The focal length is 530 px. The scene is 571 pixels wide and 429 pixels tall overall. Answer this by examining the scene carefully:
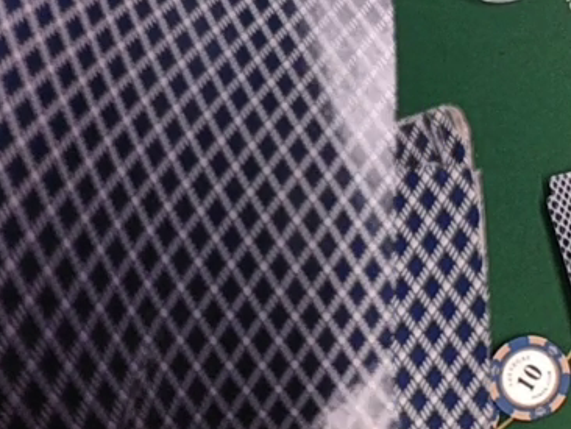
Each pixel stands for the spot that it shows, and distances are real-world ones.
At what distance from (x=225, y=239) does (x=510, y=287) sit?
20.9 centimetres

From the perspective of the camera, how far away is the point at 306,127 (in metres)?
0.069

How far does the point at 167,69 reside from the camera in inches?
2.42

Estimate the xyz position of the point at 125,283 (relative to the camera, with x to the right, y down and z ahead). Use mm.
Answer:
(-18, 8, 56)

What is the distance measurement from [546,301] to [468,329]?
0.626 ft

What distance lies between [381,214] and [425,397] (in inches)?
0.96

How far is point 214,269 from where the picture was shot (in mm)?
62

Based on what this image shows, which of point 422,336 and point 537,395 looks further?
point 537,395

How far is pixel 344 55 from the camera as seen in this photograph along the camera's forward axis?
0.236 ft

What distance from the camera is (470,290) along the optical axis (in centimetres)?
6.7

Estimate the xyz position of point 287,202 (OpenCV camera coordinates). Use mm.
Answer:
(0, -2, 66)

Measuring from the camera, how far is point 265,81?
68 mm

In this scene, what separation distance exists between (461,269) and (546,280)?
191 millimetres

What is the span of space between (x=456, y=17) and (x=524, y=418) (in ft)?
0.695

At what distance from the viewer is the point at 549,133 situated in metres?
0.240

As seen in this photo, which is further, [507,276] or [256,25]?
[507,276]

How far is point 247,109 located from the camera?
2.60 inches

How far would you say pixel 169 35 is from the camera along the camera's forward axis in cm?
6.2

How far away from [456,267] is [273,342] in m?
0.026

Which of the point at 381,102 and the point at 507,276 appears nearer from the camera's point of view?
the point at 381,102

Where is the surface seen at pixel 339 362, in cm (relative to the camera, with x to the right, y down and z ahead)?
(0.6, 1.8, 6.3)

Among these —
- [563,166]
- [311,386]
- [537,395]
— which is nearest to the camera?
[311,386]

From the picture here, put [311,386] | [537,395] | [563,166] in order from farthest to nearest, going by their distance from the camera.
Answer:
[563,166], [537,395], [311,386]
